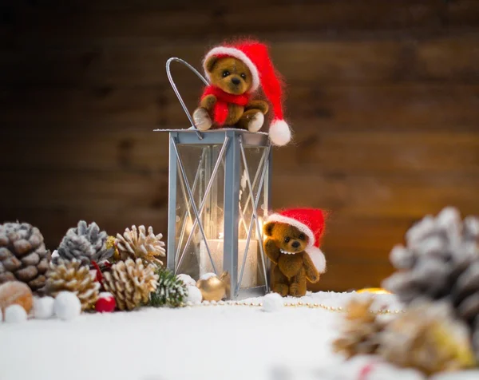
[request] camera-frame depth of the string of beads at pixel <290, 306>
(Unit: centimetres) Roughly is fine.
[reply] 99
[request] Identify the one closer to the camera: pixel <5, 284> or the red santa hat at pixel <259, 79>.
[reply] pixel <5, 284>
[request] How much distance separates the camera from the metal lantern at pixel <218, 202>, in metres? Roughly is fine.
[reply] 1.03
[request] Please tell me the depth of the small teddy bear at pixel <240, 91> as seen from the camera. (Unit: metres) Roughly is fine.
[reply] 1.02
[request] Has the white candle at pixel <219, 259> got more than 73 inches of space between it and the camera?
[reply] No.
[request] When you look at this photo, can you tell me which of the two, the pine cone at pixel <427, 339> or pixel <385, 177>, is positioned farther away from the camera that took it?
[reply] pixel <385, 177>
